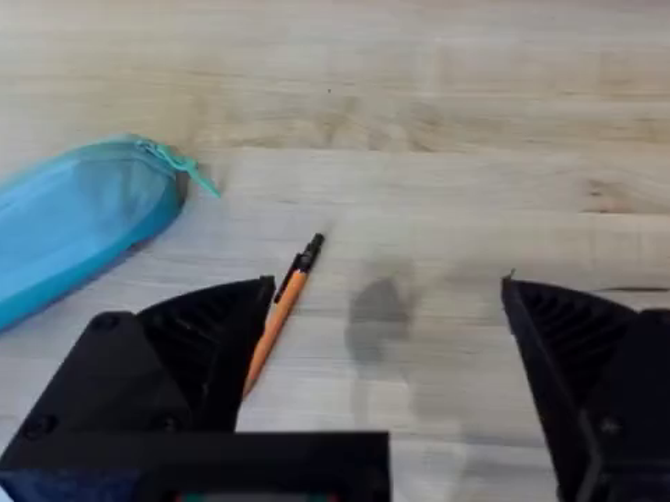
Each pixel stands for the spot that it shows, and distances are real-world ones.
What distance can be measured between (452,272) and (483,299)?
0.102 feet

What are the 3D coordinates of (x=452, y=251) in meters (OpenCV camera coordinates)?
(0.093, 0.000, 0.394)

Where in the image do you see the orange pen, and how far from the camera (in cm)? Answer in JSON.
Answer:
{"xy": [281, 314], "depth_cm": 40.5}

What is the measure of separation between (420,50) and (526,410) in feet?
0.979

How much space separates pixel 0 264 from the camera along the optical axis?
39.0 cm

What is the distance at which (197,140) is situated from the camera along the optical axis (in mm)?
441

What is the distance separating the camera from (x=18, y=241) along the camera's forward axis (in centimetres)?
38.0

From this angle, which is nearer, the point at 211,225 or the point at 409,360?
the point at 409,360

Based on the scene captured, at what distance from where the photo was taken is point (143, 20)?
46.2 centimetres

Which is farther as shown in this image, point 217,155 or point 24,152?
point 24,152

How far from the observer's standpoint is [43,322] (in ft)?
1.468

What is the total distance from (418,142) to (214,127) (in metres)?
0.172

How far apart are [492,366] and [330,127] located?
0.230 meters

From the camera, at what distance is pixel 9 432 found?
1.452 ft

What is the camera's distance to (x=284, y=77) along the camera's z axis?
1.423ft

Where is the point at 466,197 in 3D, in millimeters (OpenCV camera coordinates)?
(105, -43, 397)

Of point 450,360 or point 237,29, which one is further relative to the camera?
point 237,29

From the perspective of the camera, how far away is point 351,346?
0.401 meters
